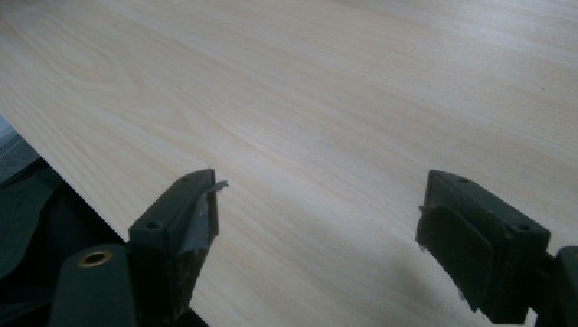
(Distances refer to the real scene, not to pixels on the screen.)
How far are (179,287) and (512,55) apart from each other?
0.19 metres

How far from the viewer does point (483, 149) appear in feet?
0.46

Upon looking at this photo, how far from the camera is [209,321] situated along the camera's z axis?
12.6cm

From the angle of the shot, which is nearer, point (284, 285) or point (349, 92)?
point (284, 285)

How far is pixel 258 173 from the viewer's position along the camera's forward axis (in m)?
0.15

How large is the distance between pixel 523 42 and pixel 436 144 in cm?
8.1

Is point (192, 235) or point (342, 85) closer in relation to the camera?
point (192, 235)

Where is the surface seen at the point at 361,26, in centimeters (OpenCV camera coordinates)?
(4.4, -8.3, 19.1)

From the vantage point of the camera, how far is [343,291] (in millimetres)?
123

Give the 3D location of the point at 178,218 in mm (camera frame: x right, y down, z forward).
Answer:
(-24, 12, 69)

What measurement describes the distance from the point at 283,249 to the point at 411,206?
58 millimetres

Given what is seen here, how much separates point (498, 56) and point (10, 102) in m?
0.30

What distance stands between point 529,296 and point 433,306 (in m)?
0.06

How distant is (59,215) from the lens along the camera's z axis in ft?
0.99

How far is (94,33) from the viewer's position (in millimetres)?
237

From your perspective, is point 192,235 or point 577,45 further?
point 577,45

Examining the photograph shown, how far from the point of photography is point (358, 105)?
16.3cm

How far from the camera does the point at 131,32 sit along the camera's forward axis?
0.23 meters

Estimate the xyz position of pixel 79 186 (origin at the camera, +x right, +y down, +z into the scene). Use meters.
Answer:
(-0.114, 0.013, 0.170)

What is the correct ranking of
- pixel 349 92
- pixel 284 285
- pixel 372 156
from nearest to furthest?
1. pixel 284 285
2. pixel 372 156
3. pixel 349 92

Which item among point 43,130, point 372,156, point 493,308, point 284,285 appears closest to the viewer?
point 493,308

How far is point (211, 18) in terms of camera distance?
22.1cm

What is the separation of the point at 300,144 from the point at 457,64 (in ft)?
0.31
